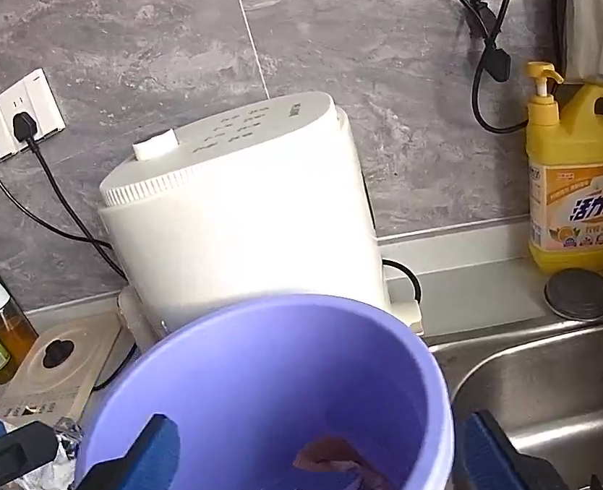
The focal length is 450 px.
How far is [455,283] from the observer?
49.8 cm

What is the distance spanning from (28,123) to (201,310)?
1.231 feet

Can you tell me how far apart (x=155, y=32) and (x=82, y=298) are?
0.405m

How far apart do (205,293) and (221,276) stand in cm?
1.9

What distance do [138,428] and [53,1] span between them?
0.482 meters

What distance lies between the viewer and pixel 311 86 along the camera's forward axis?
455 millimetres

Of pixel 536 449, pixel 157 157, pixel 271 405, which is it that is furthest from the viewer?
pixel 536 449

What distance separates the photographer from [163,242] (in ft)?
0.936

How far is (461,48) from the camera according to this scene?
1.362 ft

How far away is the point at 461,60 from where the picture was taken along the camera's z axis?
16.58 inches

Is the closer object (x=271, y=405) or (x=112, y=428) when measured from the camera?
(x=112, y=428)

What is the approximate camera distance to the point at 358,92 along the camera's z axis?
453 mm

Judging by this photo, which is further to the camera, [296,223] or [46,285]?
[46,285]

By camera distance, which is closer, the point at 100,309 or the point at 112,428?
the point at 112,428

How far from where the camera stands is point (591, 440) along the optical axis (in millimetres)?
406

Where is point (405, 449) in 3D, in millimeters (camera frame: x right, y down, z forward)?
(64, 125, 249)

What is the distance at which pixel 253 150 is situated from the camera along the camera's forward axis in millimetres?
263

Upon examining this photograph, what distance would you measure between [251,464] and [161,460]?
0.761 feet

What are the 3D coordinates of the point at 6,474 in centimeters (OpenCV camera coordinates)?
(-12.1, 8.7, 13.1)

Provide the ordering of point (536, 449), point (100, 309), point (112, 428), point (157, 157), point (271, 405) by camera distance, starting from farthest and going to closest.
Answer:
point (100, 309) > point (536, 449) > point (157, 157) > point (271, 405) > point (112, 428)

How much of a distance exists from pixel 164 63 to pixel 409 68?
26.4 centimetres

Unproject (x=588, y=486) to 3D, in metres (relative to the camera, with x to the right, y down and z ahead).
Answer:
(0.323, 0.261, 0.365)

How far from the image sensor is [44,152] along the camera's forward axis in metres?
0.507
